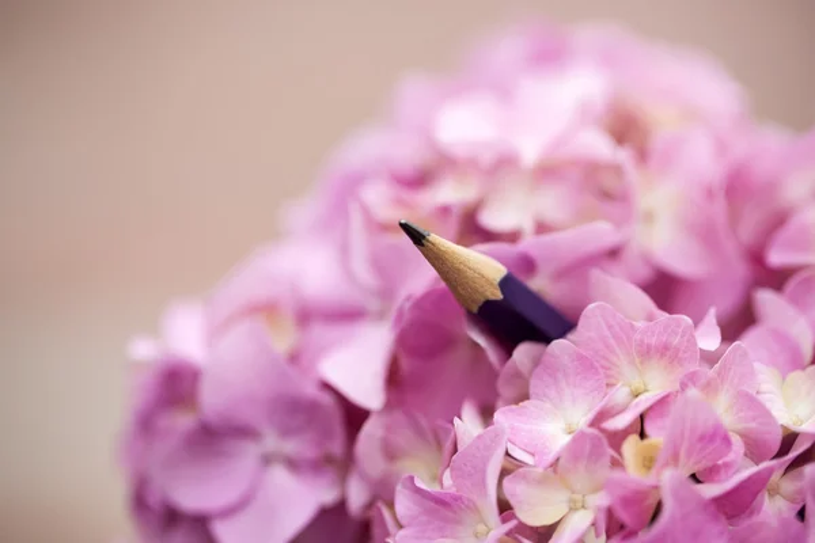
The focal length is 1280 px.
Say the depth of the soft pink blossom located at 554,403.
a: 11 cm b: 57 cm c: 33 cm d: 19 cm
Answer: d: 19 cm
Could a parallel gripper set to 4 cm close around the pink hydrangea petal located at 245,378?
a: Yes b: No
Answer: a: Yes
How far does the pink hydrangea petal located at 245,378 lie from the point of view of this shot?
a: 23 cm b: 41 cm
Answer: a: 23 cm
